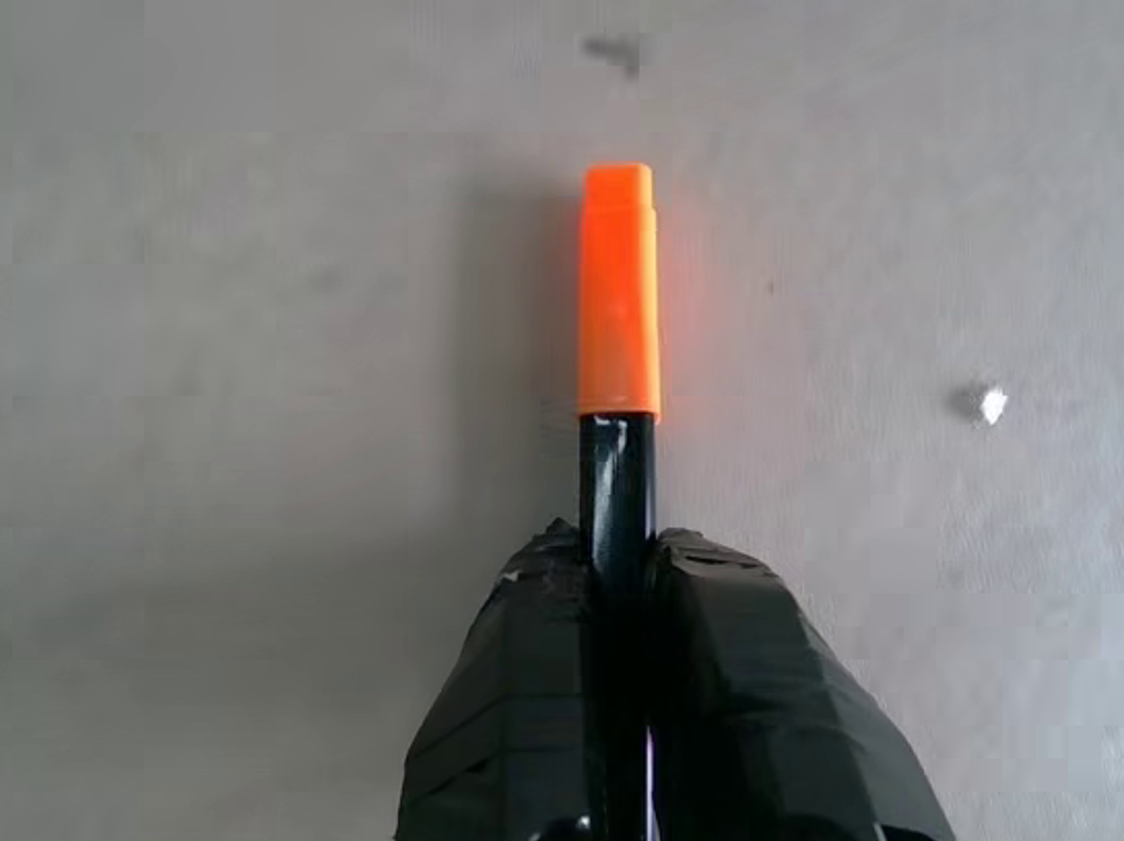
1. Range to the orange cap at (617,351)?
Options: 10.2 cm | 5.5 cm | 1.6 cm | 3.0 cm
10.2 cm
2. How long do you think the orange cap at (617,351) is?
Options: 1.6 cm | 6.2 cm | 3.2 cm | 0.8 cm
3.2 cm
